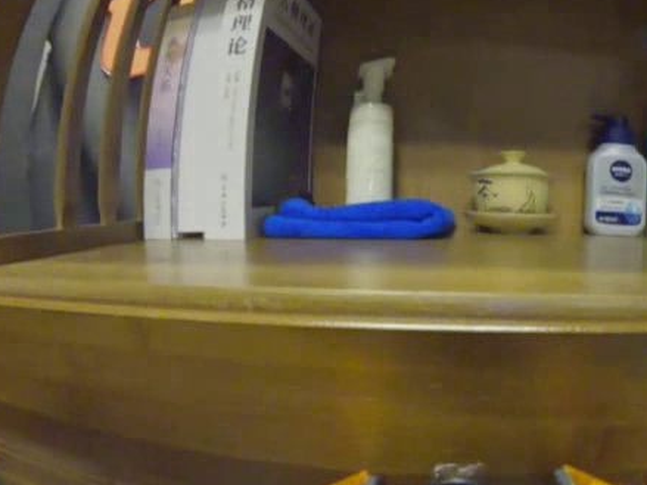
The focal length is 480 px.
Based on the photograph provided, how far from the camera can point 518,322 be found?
12.7 centimetres

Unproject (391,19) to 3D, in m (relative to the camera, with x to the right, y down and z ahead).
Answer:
(0.055, -0.289, 0.478)

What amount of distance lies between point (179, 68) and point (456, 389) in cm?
37.0

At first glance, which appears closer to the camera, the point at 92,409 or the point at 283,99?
the point at 92,409

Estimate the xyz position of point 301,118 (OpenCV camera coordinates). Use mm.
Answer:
(-29, -143, 471)

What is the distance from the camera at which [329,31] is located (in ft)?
1.63

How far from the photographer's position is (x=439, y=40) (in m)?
0.47

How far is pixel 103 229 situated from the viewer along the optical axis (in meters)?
0.35

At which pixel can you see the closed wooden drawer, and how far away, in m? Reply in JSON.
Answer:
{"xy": [454, 403], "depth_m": 0.129}

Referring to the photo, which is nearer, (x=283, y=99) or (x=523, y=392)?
(x=523, y=392)

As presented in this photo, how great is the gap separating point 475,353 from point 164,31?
0.41 m

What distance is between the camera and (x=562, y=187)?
0.44m

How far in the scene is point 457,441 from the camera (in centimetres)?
12.9

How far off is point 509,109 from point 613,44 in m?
0.16

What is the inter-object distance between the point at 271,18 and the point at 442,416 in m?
0.38

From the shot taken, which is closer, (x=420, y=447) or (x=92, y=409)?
(x=420, y=447)

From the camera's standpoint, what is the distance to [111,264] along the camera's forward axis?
0.24 meters

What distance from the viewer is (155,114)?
380 millimetres
